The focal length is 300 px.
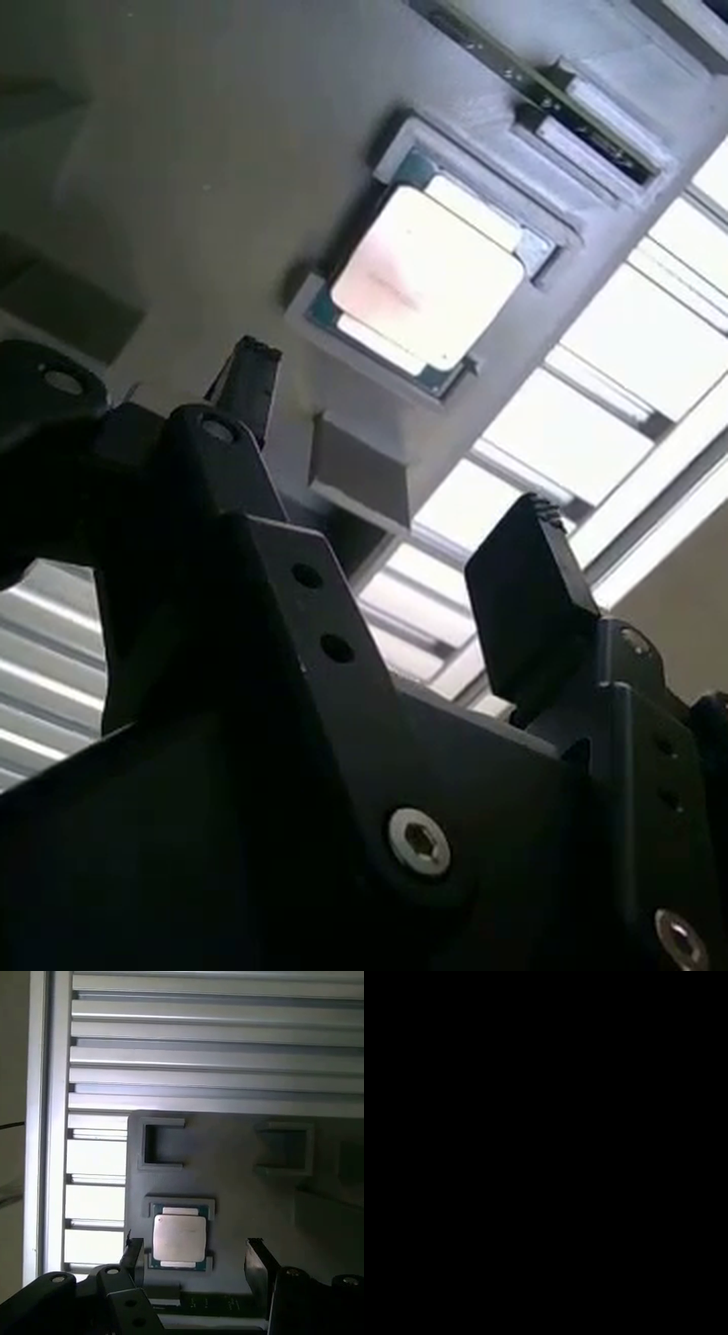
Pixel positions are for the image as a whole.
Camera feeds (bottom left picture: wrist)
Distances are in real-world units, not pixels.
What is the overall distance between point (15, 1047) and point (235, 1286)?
114.1 centimetres

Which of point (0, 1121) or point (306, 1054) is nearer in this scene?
point (306, 1054)

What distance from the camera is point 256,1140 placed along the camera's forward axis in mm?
254

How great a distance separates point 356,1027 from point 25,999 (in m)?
1.153

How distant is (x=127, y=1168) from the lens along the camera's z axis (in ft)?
0.826

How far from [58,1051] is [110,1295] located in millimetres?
226

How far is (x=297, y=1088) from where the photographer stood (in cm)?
26.0

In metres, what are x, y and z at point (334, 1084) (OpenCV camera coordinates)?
(0.131, -0.059, 0.260)

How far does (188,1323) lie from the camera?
24.9cm

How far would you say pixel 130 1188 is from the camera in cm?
25.1

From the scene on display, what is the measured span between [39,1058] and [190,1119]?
140mm

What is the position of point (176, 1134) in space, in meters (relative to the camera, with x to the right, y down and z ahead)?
(-0.004, -0.016, 0.252)

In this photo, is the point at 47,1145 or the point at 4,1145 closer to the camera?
the point at 47,1145

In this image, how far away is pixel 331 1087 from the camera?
0.854 feet

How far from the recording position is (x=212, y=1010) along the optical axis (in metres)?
0.257

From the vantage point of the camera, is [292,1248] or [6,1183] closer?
[292,1248]

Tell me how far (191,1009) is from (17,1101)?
1.006 meters

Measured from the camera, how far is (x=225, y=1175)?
0.832ft

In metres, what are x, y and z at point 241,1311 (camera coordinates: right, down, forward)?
(0.047, 0.126, 0.236)

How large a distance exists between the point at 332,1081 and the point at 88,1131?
0.215m

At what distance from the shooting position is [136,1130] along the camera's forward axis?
0.828 feet
